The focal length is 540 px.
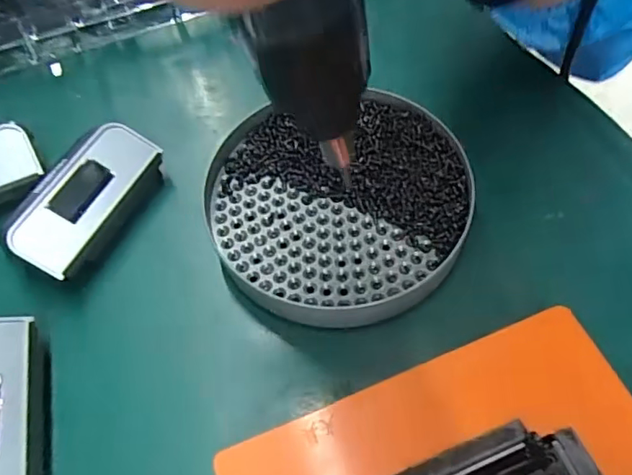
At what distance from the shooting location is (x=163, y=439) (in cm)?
22.2

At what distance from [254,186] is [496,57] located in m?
0.16

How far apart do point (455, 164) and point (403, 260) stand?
5.1 centimetres

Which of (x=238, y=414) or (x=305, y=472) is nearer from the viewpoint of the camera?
(x=305, y=472)

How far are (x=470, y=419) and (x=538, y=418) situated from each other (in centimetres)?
2.3

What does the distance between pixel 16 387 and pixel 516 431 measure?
0.585 feet

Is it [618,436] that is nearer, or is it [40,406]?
[618,436]

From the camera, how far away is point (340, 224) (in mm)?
232

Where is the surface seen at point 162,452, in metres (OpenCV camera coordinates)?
(-0.063, 0.088, 0.219)

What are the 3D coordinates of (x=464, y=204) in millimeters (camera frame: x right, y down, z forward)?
(63, -14, 226)

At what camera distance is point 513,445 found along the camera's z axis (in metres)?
0.18

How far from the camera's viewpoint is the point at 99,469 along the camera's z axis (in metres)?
0.21

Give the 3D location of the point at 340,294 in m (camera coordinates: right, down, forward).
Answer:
(0.010, 0.023, 0.215)

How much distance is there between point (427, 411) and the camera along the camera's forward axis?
0.603 ft

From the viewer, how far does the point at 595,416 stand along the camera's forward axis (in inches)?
7.00

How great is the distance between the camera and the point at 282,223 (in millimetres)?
235

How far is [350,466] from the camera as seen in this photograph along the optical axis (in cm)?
17.6

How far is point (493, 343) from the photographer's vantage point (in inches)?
7.59

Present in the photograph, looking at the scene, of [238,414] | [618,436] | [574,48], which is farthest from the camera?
[574,48]

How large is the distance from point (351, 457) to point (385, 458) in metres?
0.01

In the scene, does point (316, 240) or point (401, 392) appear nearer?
point (401, 392)

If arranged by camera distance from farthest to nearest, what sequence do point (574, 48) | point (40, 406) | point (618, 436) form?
1. point (574, 48)
2. point (40, 406)
3. point (618, 436)

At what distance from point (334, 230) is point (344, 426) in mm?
83
